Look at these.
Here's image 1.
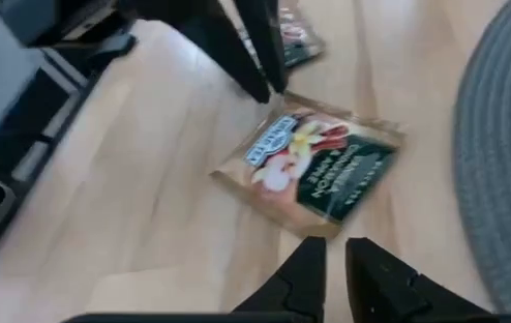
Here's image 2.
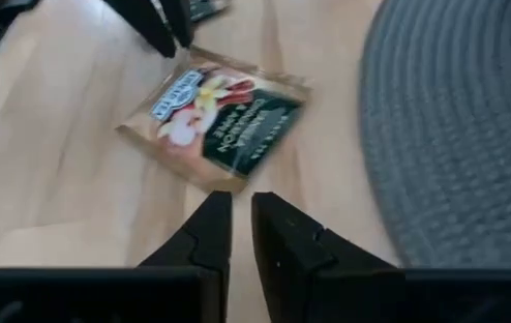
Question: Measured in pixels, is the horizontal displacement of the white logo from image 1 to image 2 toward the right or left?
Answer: Left

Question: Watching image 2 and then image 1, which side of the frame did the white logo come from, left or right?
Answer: Left

